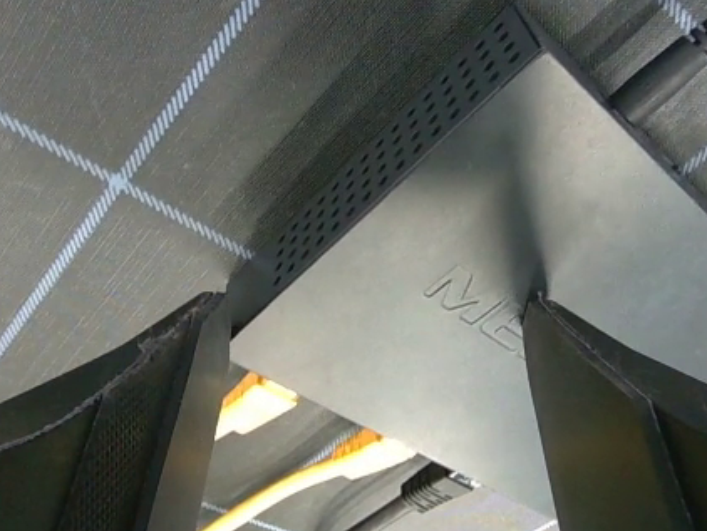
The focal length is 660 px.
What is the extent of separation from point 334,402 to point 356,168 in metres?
0.061

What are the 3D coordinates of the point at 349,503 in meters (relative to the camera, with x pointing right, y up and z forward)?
(-0.001, -0.088, 0.248)

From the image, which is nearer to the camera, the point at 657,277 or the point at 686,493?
the point at 686,493

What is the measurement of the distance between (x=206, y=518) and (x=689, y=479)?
21.4 cm

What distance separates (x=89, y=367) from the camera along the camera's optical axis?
0.335ft

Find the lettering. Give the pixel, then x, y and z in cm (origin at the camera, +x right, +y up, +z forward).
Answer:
[466, 295], at (2.5, -0.7, 14.5)

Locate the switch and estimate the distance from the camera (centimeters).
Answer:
(575, 191), 12.8 centimeters

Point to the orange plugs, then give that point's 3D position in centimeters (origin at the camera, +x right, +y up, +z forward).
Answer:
(262, 401), at (-2.5, -3.7, 18.2)

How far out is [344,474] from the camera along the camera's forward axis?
0.213 m

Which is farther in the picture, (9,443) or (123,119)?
(123,119)

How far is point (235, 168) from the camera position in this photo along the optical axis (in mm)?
152

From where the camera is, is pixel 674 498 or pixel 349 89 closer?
pixel 674 498

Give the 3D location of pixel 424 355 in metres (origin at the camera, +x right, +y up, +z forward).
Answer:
(0.017, -0.021, 0.158)

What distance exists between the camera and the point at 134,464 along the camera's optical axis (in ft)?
0.312

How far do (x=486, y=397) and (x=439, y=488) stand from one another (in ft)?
0.192

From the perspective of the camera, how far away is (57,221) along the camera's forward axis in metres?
0.160

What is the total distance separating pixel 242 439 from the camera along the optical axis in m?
0.220

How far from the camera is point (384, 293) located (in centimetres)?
14.5

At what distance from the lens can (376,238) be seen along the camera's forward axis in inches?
5.31

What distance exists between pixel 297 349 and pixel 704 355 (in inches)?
3.99
